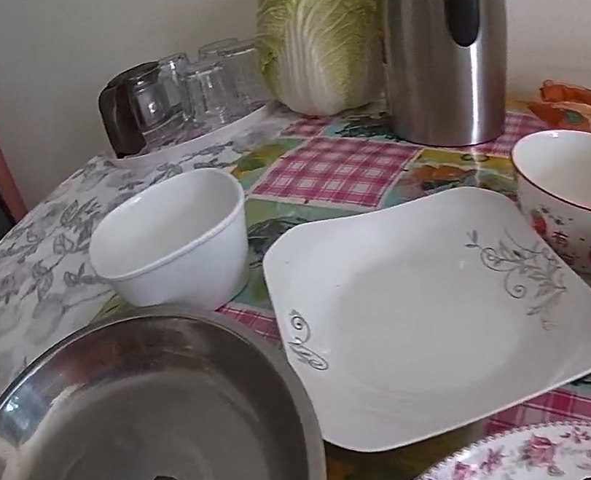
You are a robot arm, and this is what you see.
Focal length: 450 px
The z-distance from the camera to the spot at (159, 166) is 54 cm.
The z-distance from the camera to the spot at (395, 338) is 24 cm.
The z-distance from the camera to the spot at (439, 23) is 36 cm.
